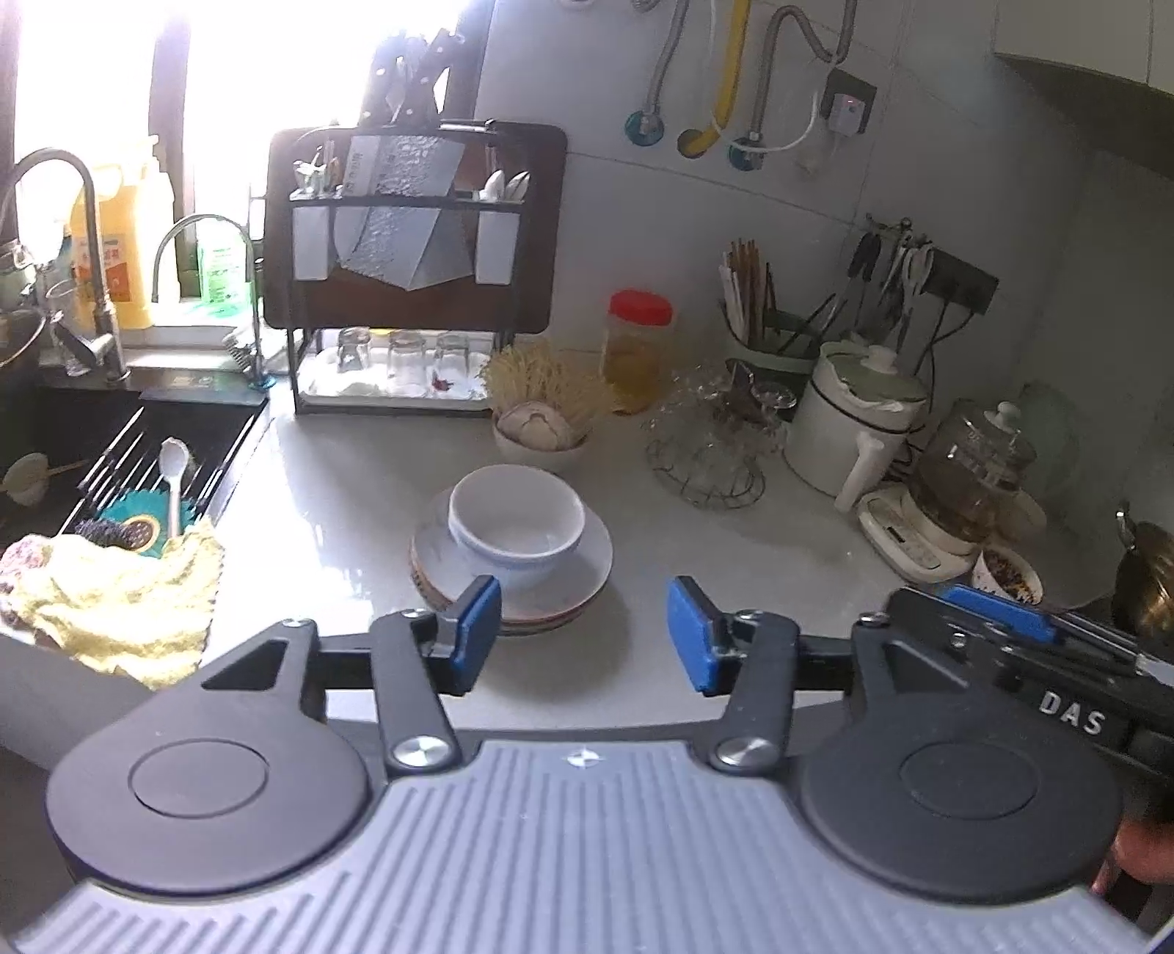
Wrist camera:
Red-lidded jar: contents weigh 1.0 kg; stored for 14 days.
**need width of the jar at (637, 353)
Use meters.**
The jar at (637, 353): about 0.10 m.

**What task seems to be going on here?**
The gripper seems to be about to handle the stacked white dishes on the counter.

**The jar at (637, 353) — how long is it? Use meters.**
Looks like 0.18 m.

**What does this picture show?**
A gripper with blue-tipped jaws faces a kitchen counter holding a white bowl on a plate, with a sink to the left and a knife rack, a red-lidded jar and kitchen appliances around it.

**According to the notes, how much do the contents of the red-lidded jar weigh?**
1.0 kg

**how far away is the sink at (147, 456) from the camera in this shot
Use meters.**
Around 0.63 m.

**distance camera the white bowl at (518, 525)
Use meters.**
I'd estimate 0.53 m.

